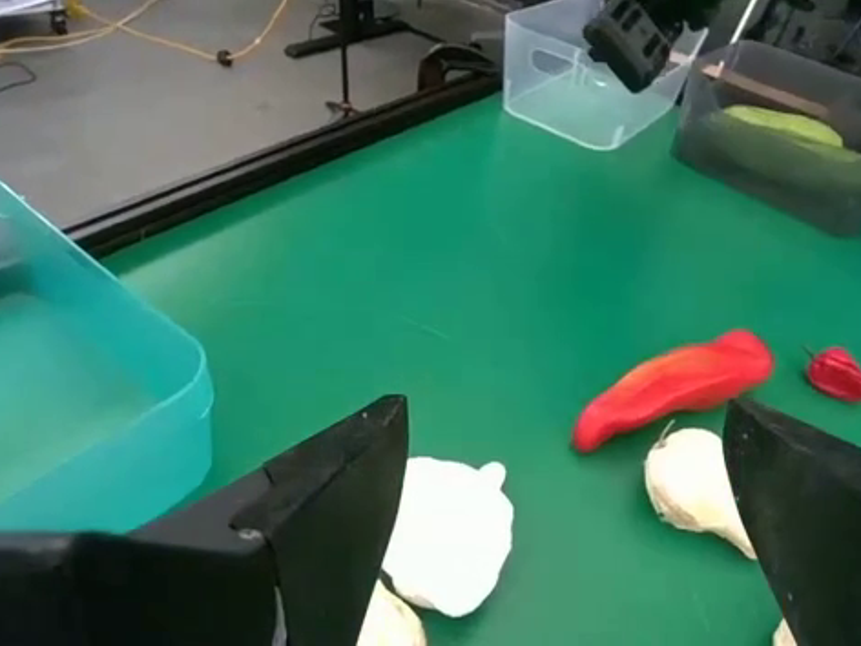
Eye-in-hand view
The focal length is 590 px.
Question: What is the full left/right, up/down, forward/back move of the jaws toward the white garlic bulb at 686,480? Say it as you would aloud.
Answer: Right by seven centimetres, then down by nine centimetres, then forward by twelve centimetres.

